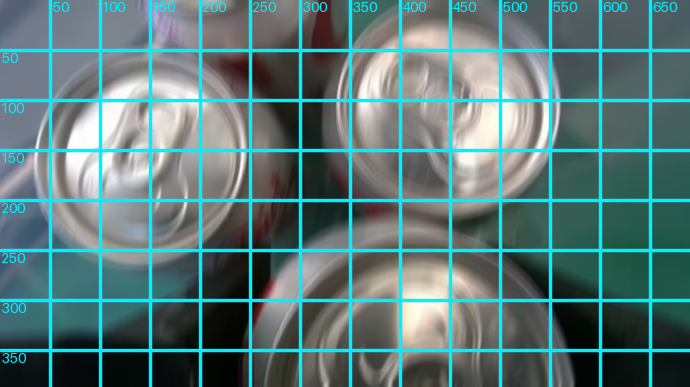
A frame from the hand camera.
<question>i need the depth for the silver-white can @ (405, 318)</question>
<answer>6.7 centimeters.</answer>
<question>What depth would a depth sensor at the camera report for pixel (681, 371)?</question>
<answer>4.9 centimeters.</answer>
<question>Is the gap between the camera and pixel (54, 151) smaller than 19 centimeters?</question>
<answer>Yes.</answer>
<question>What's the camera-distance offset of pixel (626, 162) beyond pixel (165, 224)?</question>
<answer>11.4 centimeters.</answer>
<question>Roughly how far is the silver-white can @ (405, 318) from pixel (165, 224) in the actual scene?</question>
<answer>6.7 centimeters.</answer>
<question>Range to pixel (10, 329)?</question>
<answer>21.9 centimeters.</answer>
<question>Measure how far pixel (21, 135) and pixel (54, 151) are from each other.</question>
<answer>17.9 centimeters.</answer>
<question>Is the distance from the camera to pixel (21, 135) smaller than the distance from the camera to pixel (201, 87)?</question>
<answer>No.</answer>
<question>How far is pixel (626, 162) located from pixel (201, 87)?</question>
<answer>23.2 centimeters.</answer>
